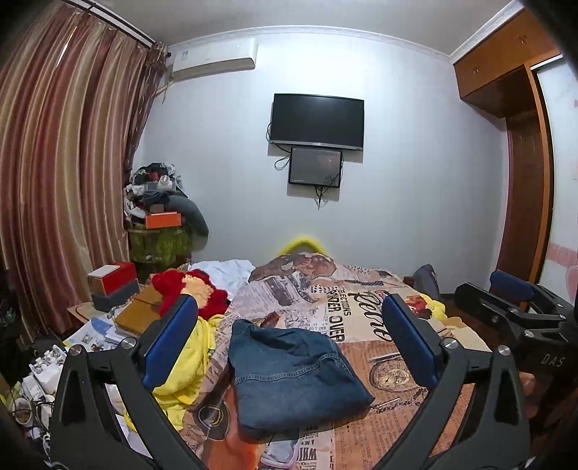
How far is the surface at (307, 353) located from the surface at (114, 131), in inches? 81.3 in
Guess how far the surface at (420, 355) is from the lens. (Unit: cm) 7.2 cm
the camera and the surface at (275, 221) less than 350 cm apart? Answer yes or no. Yes
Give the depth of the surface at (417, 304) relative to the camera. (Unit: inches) 29.3 in
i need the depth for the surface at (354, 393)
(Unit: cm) 29.6 cm
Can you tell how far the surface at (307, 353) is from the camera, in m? 0.415 m
